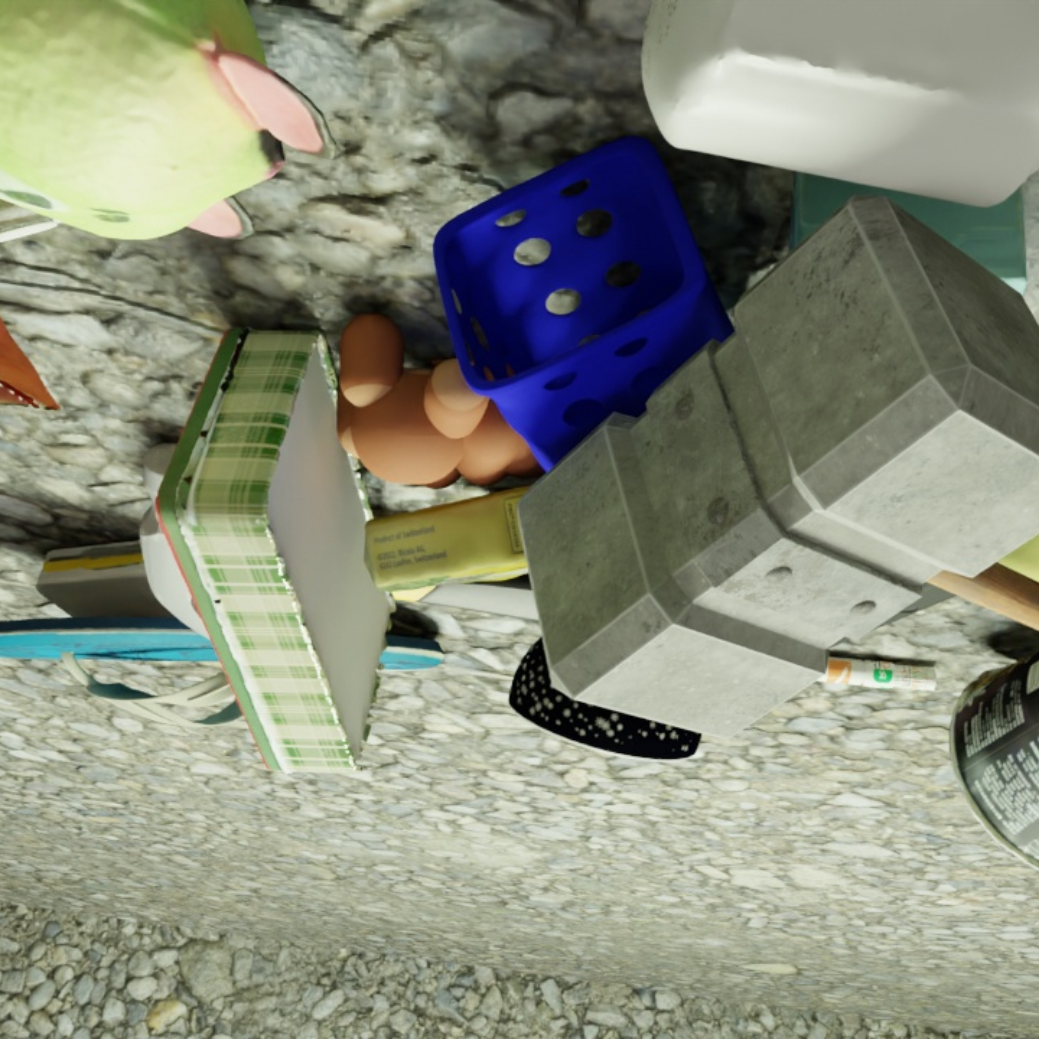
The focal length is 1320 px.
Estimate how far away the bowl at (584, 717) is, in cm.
80.6
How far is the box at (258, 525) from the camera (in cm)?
61.2
